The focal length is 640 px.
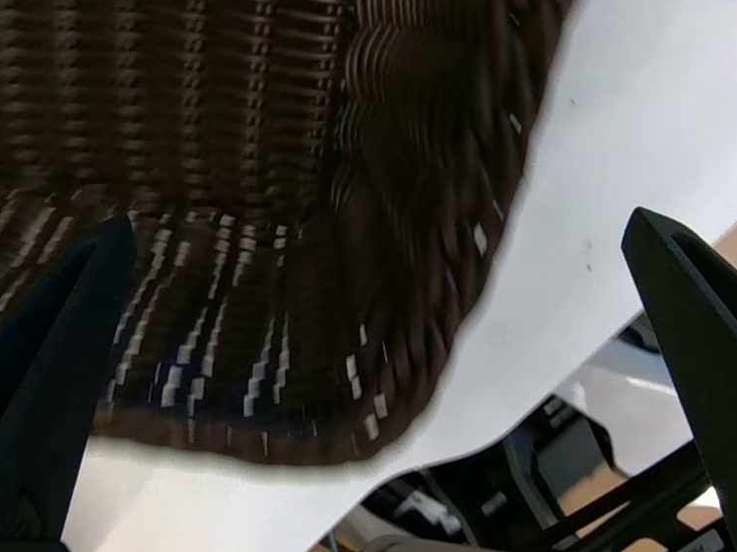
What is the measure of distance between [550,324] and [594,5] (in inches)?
5.08

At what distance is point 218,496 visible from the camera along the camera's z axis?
32.2cm

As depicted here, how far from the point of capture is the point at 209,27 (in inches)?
8.73

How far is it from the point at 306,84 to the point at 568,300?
0.143m

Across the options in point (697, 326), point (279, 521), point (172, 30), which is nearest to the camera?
point (697, 326)

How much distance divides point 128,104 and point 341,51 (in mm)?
83

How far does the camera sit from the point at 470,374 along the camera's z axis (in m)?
0.294

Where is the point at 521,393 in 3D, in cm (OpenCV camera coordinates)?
(6.9, 5.3, 29.7)

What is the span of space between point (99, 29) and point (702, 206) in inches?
9.51

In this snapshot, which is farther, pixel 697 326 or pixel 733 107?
pixel 733 107

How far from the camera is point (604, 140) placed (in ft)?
0.826

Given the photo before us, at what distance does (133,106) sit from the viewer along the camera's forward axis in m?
0.234

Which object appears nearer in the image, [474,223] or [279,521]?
[474,223]

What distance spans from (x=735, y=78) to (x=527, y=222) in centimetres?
9.0

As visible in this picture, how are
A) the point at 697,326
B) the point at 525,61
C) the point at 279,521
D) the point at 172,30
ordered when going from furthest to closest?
the point at 279,521 → the point at 172,30 → the point at 525,61 → the point at 697,326

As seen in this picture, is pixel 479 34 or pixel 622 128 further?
pixel 622 128

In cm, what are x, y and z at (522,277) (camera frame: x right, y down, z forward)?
(6.5, 0.1, 27.5)

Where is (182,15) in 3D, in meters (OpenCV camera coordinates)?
(-0.066, -0.093, 0.220)

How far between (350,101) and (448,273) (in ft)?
0.276

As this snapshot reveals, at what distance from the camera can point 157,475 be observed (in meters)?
0.317

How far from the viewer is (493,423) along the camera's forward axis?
304mm

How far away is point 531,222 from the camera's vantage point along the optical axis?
26.5 centimetres

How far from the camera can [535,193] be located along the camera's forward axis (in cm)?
26.0
